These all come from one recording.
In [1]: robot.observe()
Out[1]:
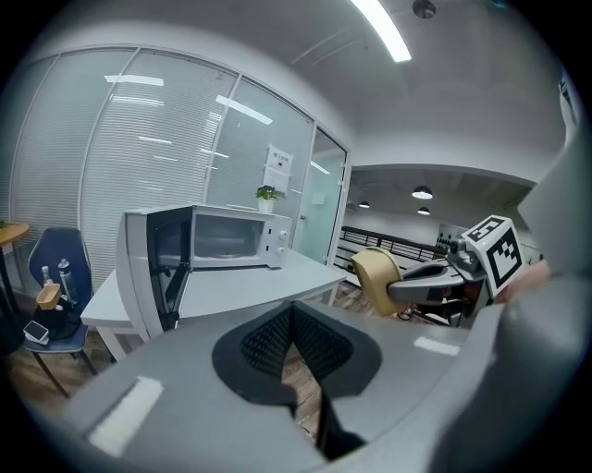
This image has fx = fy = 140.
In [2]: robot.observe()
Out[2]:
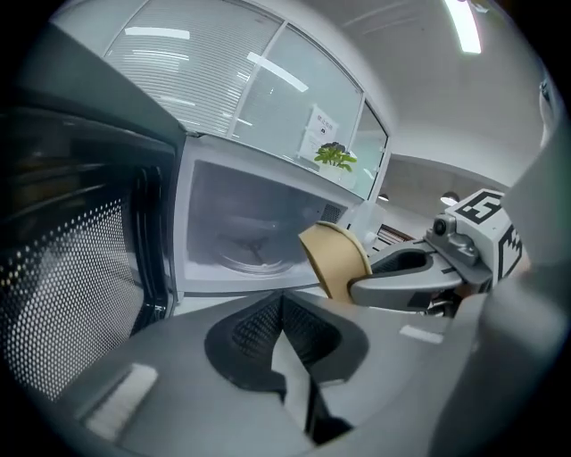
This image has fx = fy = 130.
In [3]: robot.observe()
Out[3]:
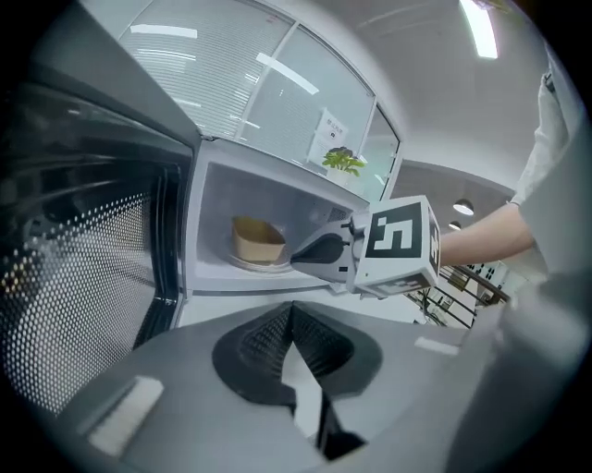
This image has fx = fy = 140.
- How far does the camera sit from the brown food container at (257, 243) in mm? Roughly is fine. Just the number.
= 269
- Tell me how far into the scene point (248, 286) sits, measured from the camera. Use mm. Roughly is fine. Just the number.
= 249
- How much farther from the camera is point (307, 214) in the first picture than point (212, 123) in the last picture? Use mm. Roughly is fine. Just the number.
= 1874
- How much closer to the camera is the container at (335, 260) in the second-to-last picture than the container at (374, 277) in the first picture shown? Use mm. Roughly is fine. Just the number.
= 61
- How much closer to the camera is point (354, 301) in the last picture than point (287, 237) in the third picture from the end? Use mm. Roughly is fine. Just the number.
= 280
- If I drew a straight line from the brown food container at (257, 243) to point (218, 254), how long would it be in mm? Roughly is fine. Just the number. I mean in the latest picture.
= 91
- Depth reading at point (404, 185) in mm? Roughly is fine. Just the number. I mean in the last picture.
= 2242
